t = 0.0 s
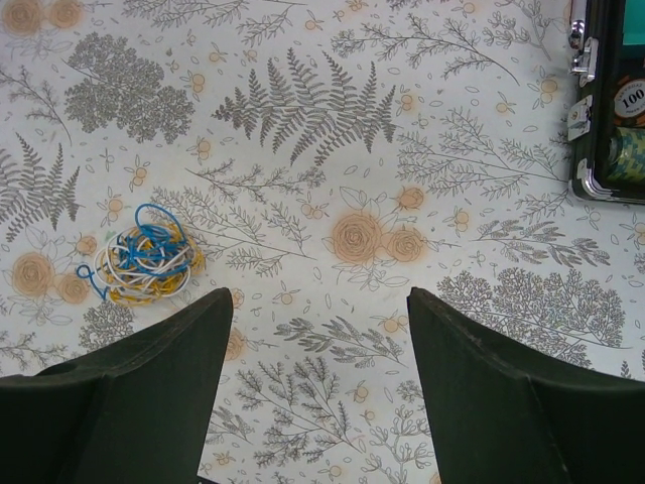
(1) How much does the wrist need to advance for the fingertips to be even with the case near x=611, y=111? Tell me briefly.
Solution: The case near x=611, y=111 is 0.173 meters ahead.
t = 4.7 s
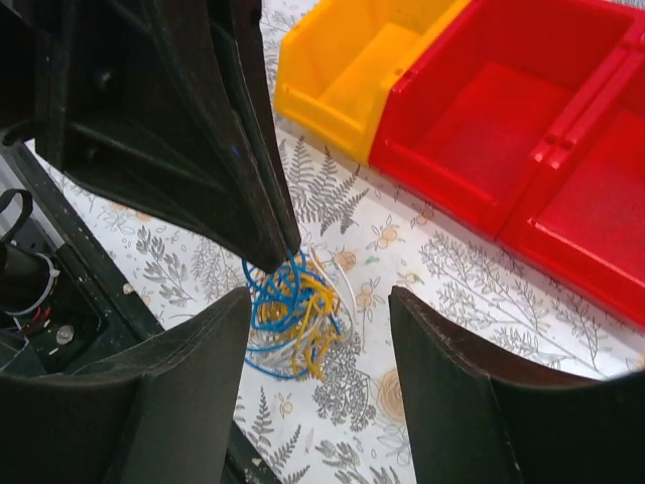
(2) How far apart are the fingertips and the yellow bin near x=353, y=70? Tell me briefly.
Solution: 0.335 meters away.
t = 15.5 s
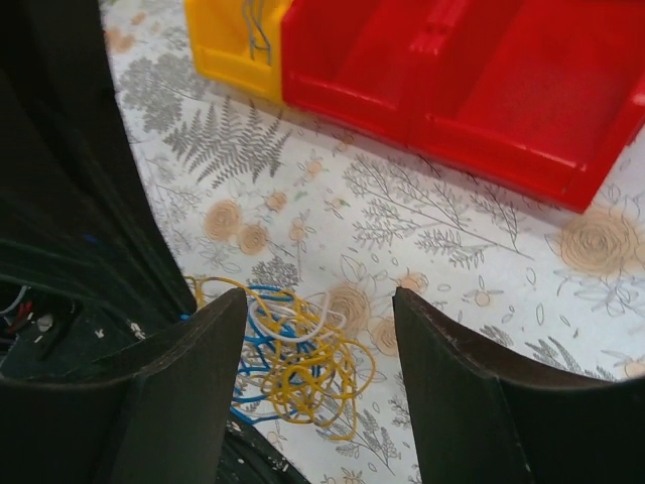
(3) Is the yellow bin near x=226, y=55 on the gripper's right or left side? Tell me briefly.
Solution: Left for the yellow bin near x=226, y=55.
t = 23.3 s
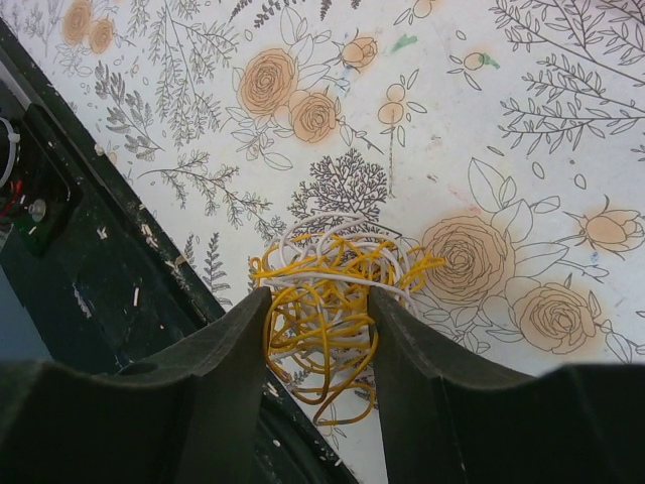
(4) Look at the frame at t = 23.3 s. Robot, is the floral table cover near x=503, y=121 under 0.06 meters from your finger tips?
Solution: No
